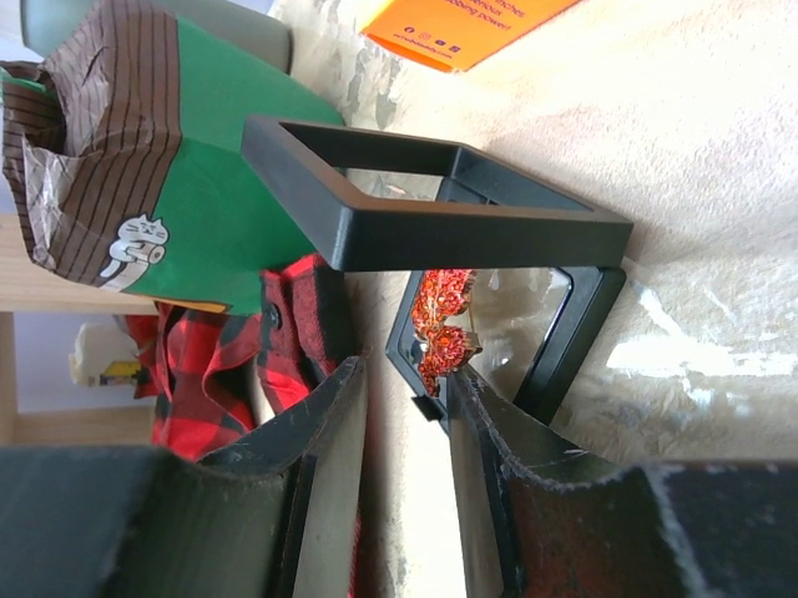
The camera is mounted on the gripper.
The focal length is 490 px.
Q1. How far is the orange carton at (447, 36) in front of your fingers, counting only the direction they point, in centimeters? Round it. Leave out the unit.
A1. 8

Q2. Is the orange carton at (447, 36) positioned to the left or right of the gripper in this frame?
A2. right

